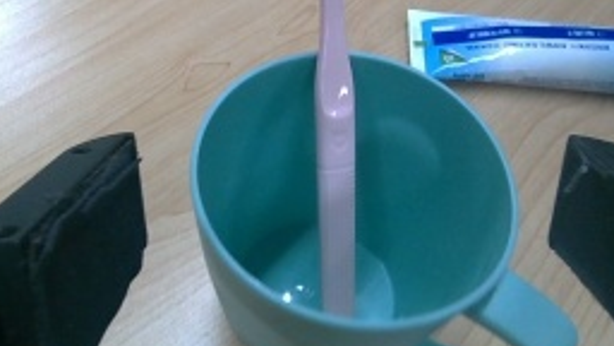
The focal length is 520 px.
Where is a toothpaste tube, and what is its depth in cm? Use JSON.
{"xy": [600, 58], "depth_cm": 28.9}
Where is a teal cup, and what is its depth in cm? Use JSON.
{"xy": [435, 183], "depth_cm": 17.6}
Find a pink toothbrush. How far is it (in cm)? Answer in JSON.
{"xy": [336, 78], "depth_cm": 15.3}
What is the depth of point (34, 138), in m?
0.246
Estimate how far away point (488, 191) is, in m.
0.150
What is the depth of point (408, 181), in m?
0.187
